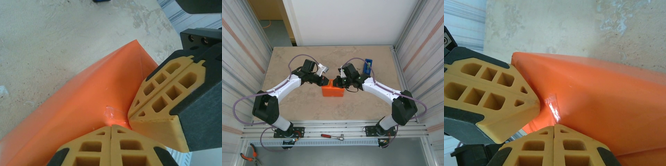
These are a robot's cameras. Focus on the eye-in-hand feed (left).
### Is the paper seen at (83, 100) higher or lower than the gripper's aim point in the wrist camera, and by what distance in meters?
Up: 0.022 metres

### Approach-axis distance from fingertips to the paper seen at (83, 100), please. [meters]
About 0.005 metres

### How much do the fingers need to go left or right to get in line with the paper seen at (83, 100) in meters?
Left: 0.018 metres

